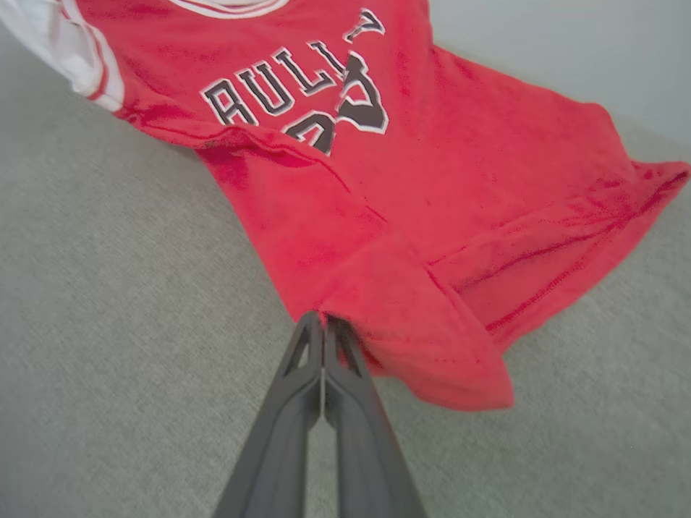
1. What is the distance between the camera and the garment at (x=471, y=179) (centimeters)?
22.5 centimeters
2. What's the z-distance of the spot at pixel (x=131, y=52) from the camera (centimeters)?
26.7 centimeters
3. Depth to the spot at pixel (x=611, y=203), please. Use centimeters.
21.5 centimeters
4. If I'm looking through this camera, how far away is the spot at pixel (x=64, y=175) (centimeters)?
25.2 centimeters
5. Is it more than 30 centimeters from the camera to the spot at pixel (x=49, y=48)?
No
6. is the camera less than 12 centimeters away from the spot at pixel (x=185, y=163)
No
